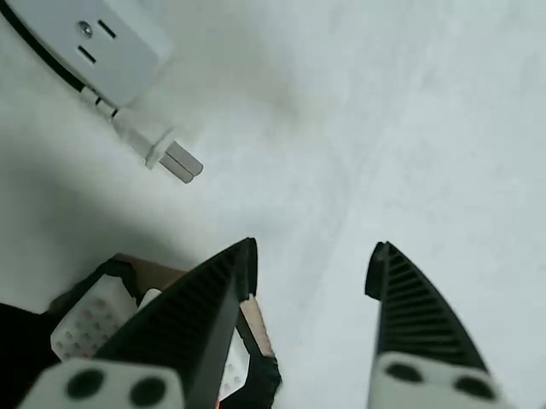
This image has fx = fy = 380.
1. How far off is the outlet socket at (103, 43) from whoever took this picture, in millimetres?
126
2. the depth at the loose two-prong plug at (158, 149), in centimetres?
14.6
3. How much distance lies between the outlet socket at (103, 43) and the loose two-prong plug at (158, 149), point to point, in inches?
1.5
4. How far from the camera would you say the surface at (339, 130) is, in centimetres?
16.1
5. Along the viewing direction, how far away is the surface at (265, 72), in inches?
5.9
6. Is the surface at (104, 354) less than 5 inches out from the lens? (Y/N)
Y.
